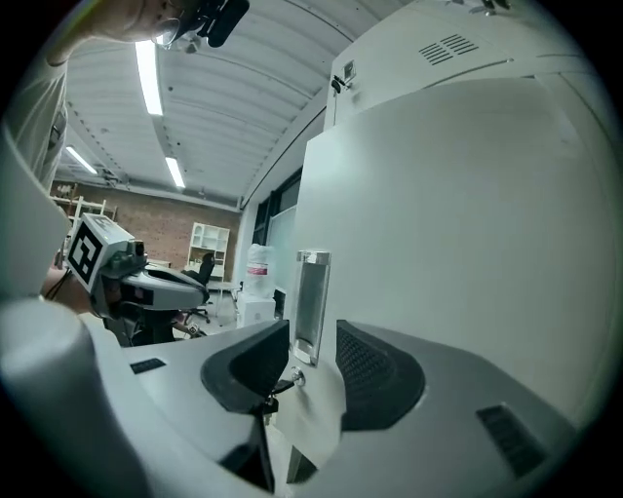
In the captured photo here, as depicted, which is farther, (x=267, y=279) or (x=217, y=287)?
(x=217, y=287)

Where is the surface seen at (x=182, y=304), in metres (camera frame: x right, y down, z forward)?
(-0.158, 0.068, 0.140)

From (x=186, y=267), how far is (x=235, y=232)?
5.637 ft

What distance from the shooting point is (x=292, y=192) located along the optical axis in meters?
2.36

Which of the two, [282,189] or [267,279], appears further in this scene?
[282,189]

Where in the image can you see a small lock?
(298, 377)

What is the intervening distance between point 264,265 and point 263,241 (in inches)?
66.09

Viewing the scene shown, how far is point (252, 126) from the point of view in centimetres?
156.8

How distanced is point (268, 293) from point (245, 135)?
218.3cm

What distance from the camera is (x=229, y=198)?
154.53 inches

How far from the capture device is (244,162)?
2.38 metres

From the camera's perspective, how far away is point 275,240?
2.48 metres

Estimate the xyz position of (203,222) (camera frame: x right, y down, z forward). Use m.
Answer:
(-3.078, -0.758, 3.628)

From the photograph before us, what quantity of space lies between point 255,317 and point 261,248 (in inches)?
24.00

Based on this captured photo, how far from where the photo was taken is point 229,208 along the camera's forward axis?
3.95 m

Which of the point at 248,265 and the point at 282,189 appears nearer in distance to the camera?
the point at 248,265

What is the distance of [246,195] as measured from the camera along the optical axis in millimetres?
3672

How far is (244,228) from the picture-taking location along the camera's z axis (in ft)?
11.50
